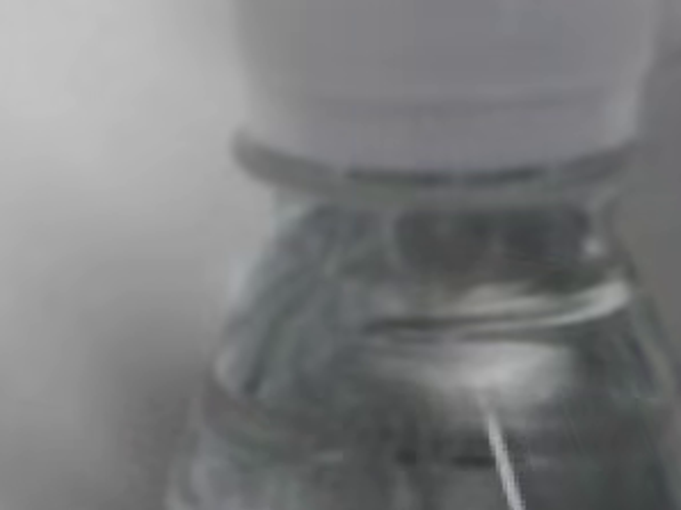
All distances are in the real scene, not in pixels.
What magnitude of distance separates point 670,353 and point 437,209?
3.8 centimetres

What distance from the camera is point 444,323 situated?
121 mm

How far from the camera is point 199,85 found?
0.124 metres

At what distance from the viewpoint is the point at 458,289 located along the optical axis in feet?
0.397

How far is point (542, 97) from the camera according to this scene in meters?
0.116

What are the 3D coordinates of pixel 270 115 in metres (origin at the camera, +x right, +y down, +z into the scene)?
(-0.007, -0.014, 0.118)

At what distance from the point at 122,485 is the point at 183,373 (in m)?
0.018

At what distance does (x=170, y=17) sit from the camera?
0.398ft

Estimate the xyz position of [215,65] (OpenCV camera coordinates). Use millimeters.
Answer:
(-13, -20, 123)

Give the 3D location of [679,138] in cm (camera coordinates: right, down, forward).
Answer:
(3.8, -1.3, 12.5)

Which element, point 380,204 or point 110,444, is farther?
point 110,444

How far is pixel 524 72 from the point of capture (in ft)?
0.378

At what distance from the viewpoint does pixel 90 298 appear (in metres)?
0.132

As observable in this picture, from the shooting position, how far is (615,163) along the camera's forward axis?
12.2 centimetres

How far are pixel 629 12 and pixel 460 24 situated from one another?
1.9cm

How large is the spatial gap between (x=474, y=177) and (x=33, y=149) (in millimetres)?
48

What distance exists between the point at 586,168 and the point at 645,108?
0.035 feet

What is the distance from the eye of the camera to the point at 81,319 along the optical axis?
0.133 metres
